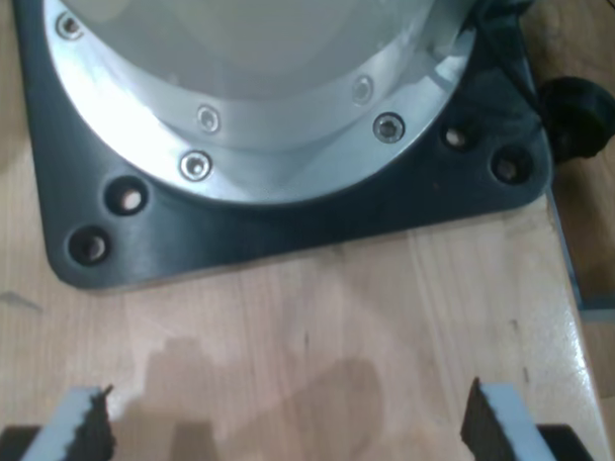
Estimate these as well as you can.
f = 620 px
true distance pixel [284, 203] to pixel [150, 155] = 0.039 m
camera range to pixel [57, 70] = 0.171 m
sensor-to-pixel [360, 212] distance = 0.175 m
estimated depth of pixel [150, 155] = 0.167 m
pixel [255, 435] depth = 0.172 m
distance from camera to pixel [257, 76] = 0.122 m
